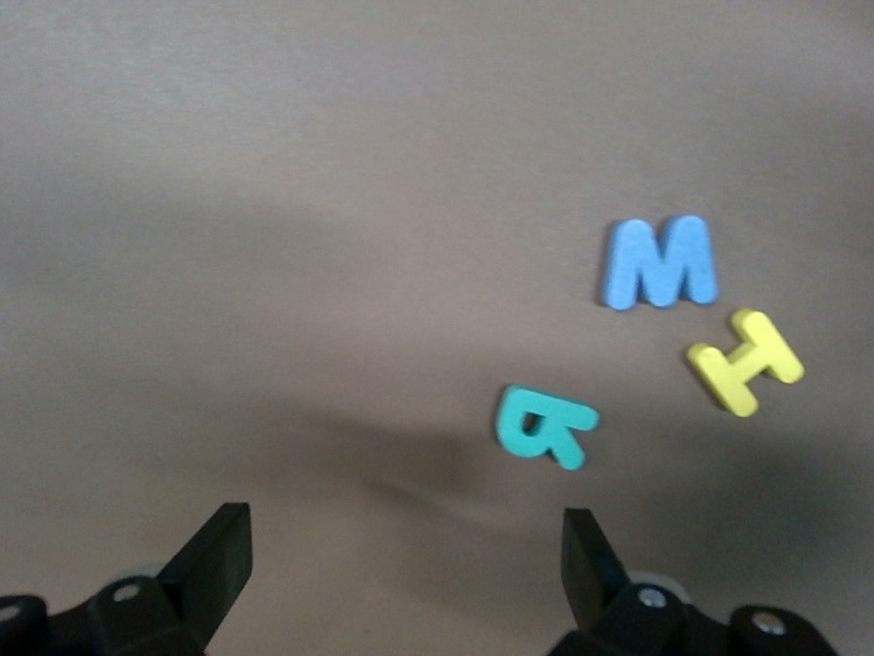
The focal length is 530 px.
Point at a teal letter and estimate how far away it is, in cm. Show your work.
Position in the image: (545, 424)
Endpoints: (536, 457), (553, 395)
Apparent size = sqrt((553 - 536)^2 + (457 - 395)^2) = 64 px
True size ≈ 2.4 cm
Distance = focal length * true size / apparent size = 530 * 2.4 / 64 = 19.9 cm
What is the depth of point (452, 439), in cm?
20.3
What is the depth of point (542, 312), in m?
0.194
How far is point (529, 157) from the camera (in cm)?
18.4
